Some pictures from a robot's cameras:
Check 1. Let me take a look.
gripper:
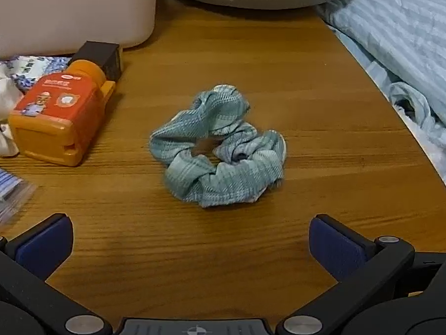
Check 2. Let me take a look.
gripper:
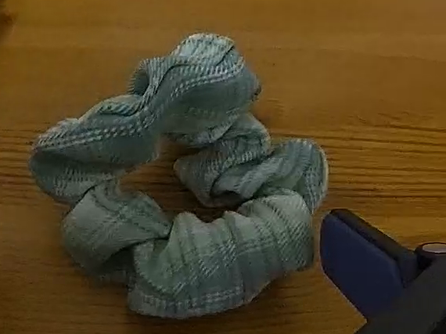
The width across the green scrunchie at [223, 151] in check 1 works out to 0.07 m.
